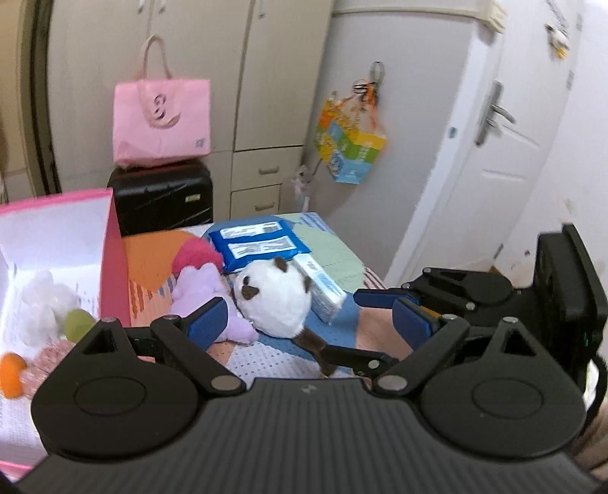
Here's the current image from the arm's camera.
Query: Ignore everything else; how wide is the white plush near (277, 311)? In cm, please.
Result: 8.0 cm
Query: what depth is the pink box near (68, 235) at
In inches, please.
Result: 10.2 in
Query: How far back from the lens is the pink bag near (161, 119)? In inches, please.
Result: 28.8 in
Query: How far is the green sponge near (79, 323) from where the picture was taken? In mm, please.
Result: 203 mm
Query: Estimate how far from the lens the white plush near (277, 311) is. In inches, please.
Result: 10.4 in
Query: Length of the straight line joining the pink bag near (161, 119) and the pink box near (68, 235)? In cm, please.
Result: 60.9 cm
